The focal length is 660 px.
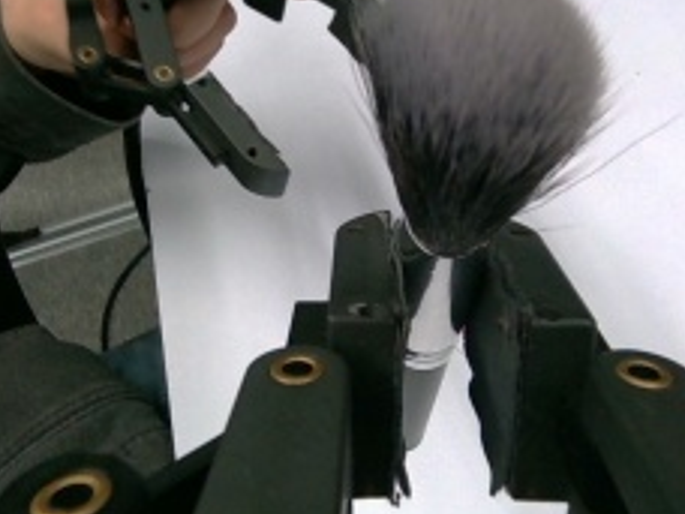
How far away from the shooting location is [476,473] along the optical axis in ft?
0.82

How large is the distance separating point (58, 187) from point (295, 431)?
1.46 metres

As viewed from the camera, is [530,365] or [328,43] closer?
[530,365]

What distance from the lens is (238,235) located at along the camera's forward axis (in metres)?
0.35

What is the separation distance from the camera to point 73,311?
46.58 inches

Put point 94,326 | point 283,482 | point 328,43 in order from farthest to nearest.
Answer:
1. point 94,326
2. point 328,43
3. point 283,482

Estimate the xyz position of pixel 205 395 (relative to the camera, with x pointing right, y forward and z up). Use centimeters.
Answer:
(-6.0, 29.6, -6.1)

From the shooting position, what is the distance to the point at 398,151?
75 millimetres

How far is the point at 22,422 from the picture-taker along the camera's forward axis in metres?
0.33

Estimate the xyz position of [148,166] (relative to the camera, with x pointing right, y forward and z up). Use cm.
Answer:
(-11.7, 39.8, 5.5)

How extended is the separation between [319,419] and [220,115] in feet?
0.52

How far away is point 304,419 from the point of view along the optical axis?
6.4 centimetres

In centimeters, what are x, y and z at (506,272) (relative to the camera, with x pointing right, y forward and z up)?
(2.2, 8.5, -0.2)

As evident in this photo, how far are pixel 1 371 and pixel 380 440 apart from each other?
1.057 feet

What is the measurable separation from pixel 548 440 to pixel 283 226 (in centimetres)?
27.8

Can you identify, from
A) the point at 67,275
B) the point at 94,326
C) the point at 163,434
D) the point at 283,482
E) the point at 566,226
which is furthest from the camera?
the point at 67,275

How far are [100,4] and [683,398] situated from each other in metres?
0.23

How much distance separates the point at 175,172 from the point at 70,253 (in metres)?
0.97

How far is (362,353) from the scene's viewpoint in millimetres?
76

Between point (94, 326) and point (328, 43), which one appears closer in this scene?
point (328, 43)

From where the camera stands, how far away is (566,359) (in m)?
0.07

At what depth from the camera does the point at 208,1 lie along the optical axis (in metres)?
0.26

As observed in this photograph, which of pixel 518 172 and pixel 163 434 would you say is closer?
pixel 518 172
